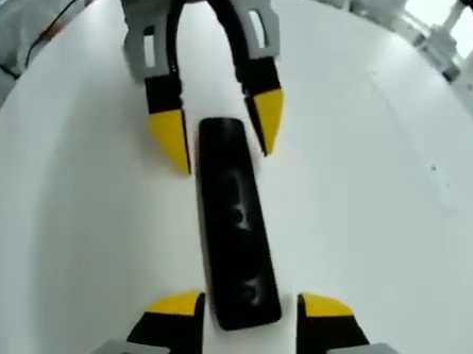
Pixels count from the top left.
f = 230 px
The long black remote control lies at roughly 0.114 m from the camera.
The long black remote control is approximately 0.040 m in width.
